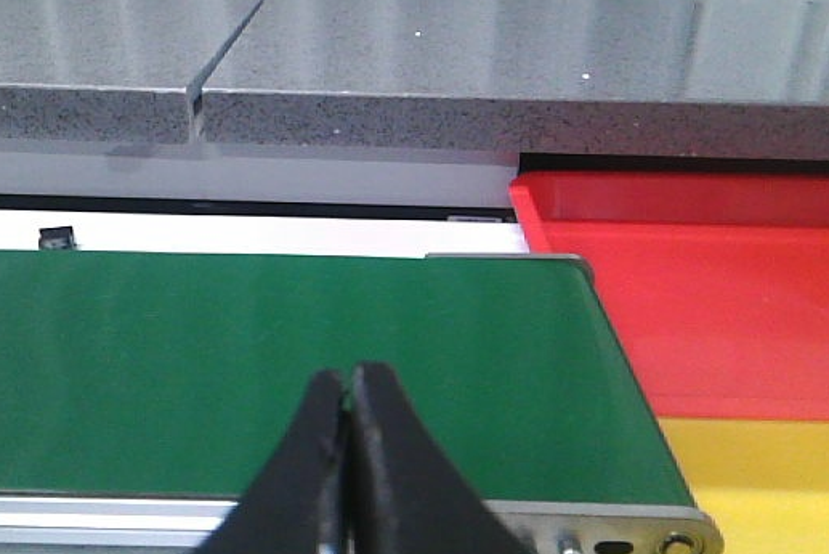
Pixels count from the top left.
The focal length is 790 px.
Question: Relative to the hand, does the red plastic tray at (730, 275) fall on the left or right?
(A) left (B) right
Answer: B

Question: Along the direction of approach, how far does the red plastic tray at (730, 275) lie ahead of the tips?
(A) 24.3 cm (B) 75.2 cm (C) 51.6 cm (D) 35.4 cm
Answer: D

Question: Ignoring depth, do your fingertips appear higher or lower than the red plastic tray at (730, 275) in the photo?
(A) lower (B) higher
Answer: A

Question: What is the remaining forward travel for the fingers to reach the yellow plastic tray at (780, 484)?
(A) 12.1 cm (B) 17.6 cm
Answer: B

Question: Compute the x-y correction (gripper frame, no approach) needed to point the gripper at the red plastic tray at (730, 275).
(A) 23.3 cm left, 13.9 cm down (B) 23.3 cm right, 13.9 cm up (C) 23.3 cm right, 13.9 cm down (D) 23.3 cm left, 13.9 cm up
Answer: C

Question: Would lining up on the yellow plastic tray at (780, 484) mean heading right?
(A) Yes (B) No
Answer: A

